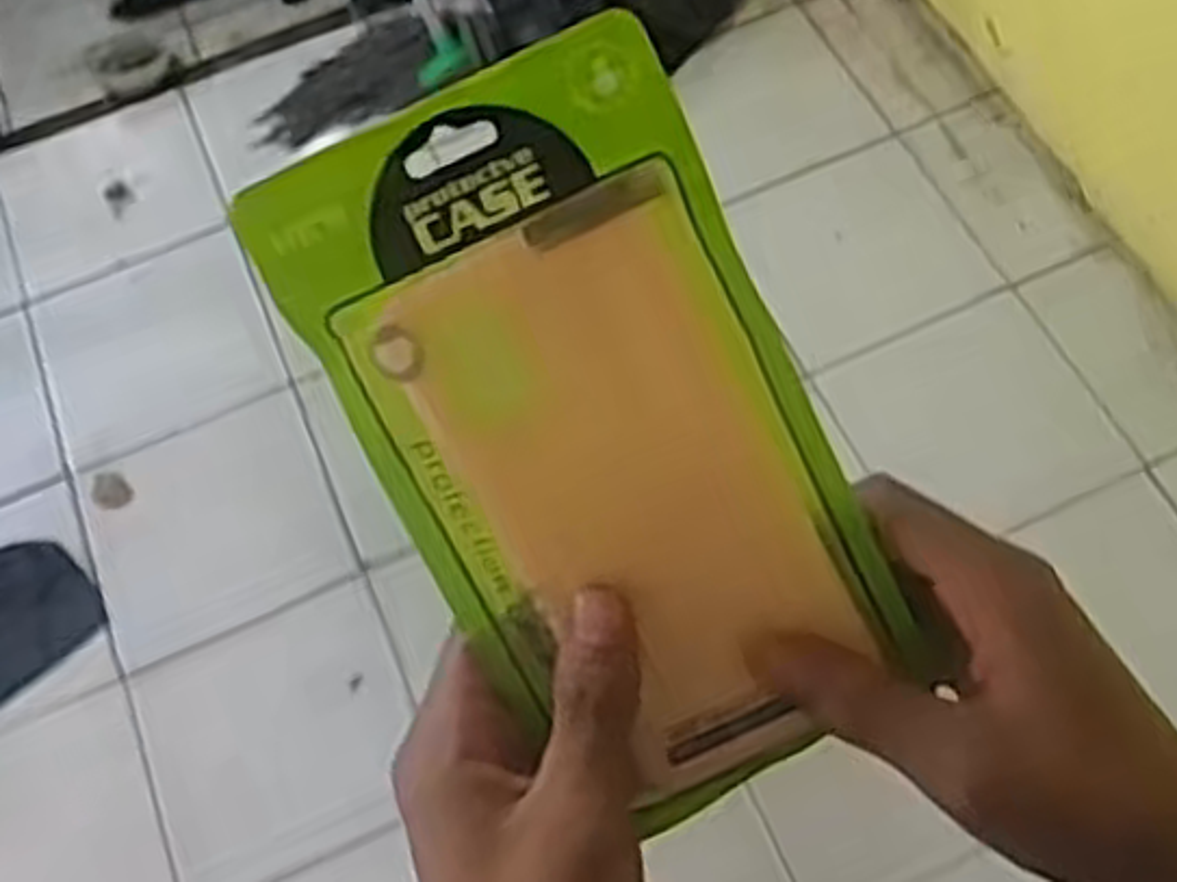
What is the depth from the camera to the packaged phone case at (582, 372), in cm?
37.9
